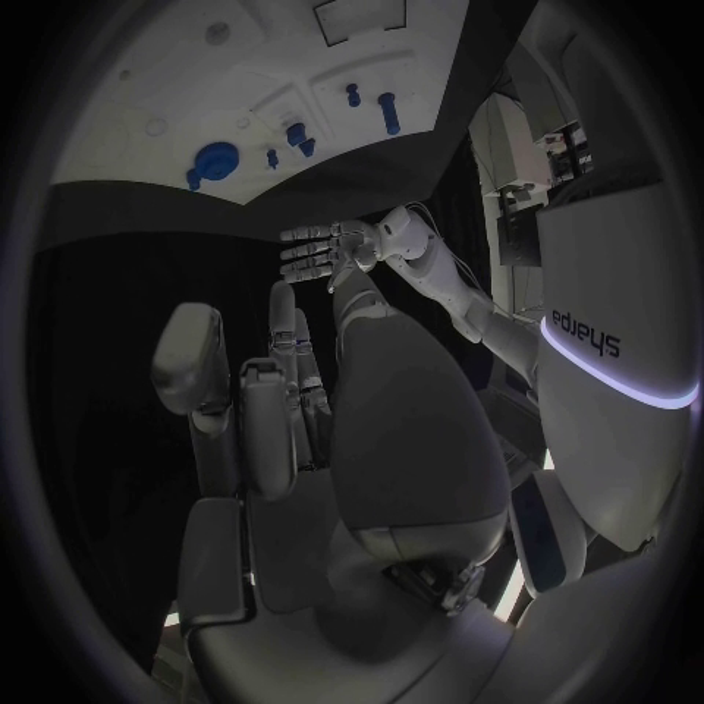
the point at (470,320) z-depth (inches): 19.8
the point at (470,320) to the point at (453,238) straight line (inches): 33.7
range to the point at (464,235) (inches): 43.1
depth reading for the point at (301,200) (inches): 16.7
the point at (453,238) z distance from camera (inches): 43.2
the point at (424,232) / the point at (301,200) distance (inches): 11.7
